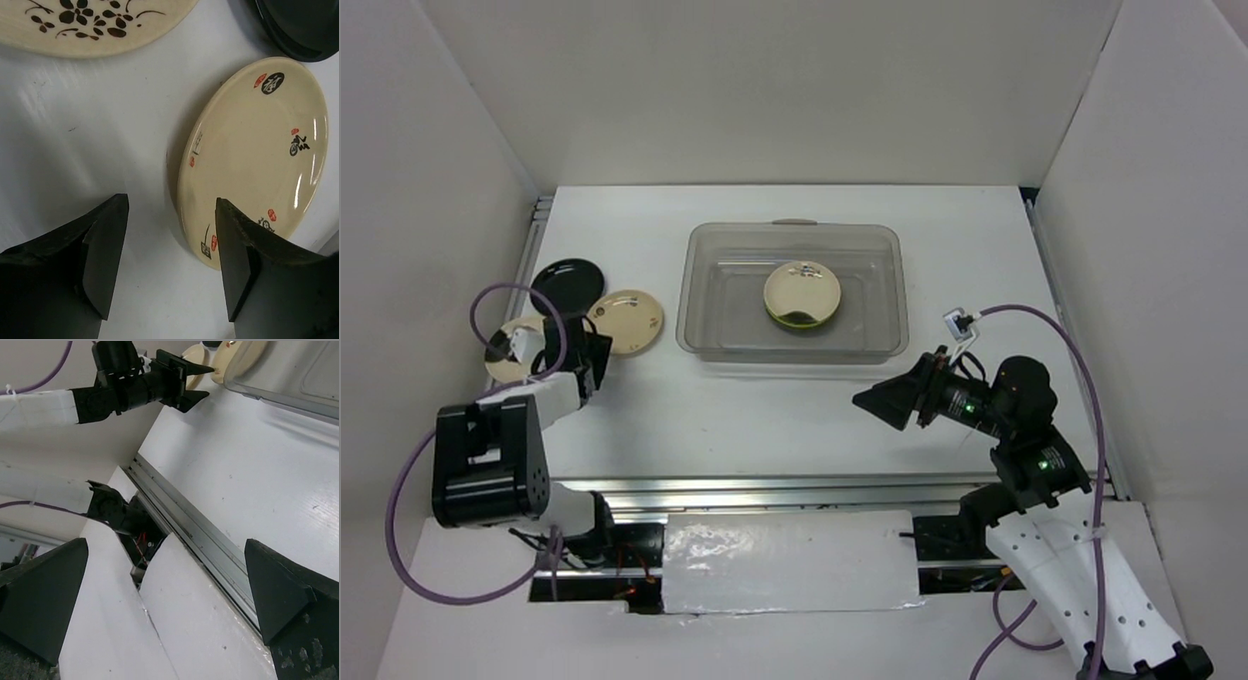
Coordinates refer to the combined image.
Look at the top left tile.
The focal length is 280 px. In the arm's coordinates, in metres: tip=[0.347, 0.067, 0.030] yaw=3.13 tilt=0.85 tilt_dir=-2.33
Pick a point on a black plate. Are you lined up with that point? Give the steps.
Black plate: at (311, 25)
Where the gripper would land, going straight down: (152, 193)
Error right in the picture ≈ 0.126 m
Error up in the picture ≈ 0.102 m
Picture right, in the arm's axes = (cos(yaw), sin(yaw)) = (cos(3.13), sin(3.13)) = (-1.000, 0.012)
Picture up, in the arm's axes = (-sin(yaw), cos(yaw)) = (-0.012, -1.000)
Move = error right × picture right + error up × picture up = 0.126 × (-1.000, 0.012) + 0.102 × (-0.012, -1.000) = (-0.127, -0.100) m
New position = tip + move = (0.347, 0.067) + (-0.127, -0.100) = (0.220, -0.033) m
Distance to move = √((-0.127)² + (-0.100)²) = 0.162 m
Lined up (within 0.02 m)? 0.162 ≥ 0.02, so no
